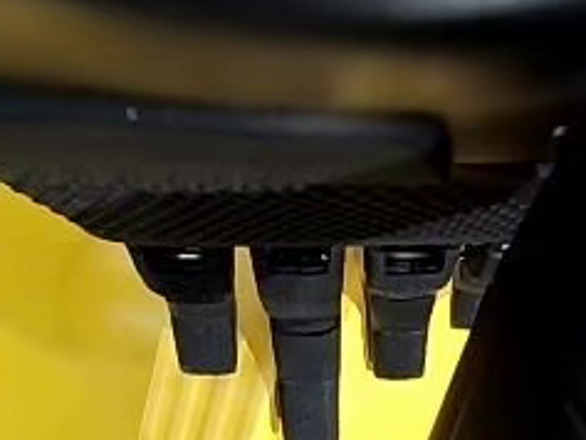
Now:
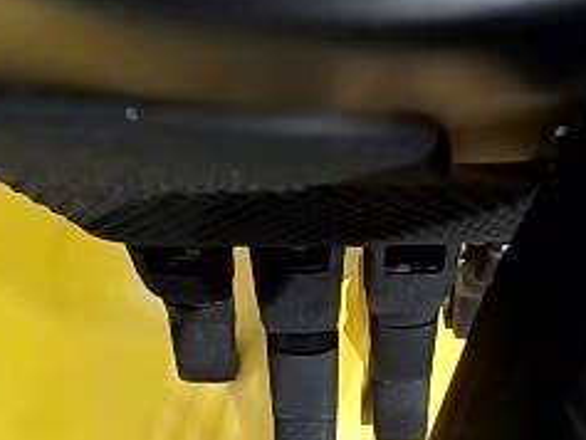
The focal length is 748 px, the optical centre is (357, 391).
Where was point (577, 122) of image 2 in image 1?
on the gripper
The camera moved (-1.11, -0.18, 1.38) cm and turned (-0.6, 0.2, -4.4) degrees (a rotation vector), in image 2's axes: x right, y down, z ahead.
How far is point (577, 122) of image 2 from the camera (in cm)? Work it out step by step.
Same point in image 1: it moves with the camera, so can't triangulate
Depth: about 5.7 cm
